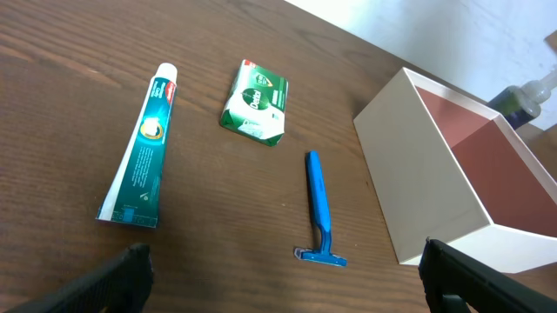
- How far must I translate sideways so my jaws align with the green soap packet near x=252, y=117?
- left by 2.5 cm
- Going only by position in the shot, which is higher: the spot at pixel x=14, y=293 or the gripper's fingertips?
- the gripper's fingertips
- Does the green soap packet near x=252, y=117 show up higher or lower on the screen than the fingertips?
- higher
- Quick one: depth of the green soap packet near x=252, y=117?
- about 25.4 cm
